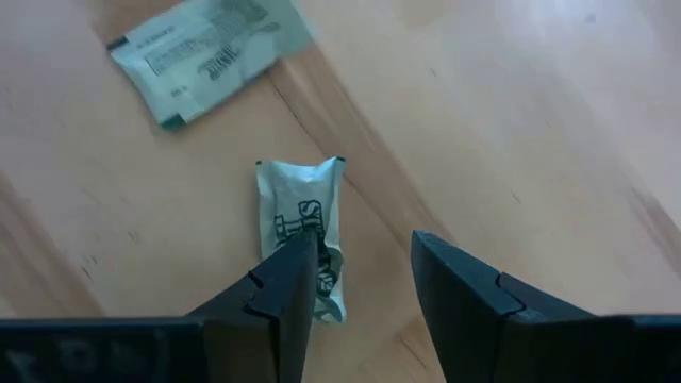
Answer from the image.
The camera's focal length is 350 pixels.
- If the jaws kept going straight ahead, would they pass within 43 mm of the packet seen at [299, 187]? Return a boolean.
- True
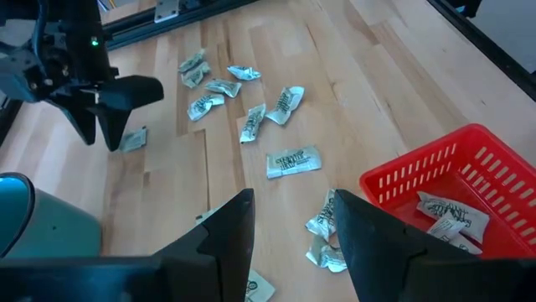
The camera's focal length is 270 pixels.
- If the jaws kept going straight ahead, would they pass within 39 mm of the packet seen at [295, 160]? Return a boolean.
- False
